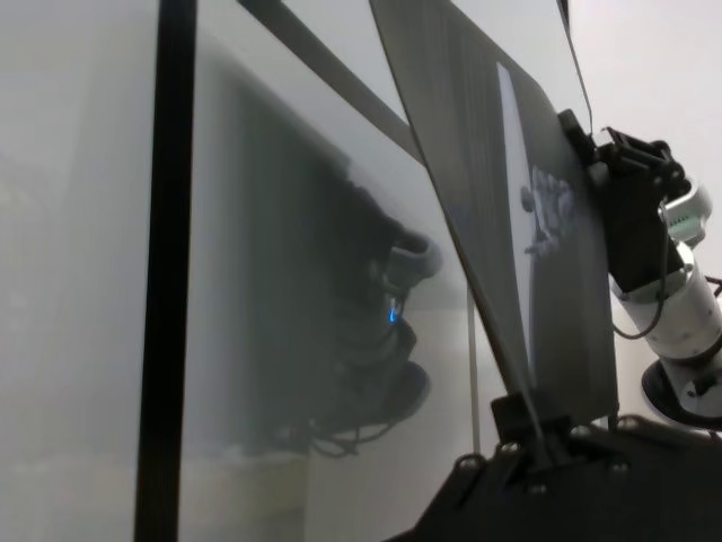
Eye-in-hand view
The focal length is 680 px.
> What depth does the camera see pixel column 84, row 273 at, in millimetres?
174 millimetres
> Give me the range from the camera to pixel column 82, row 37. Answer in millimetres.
178 millimetres
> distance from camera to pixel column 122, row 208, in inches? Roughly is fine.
7 inches
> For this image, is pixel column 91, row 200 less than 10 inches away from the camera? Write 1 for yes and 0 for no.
1
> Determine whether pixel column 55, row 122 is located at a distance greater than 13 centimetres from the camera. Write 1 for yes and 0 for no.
1
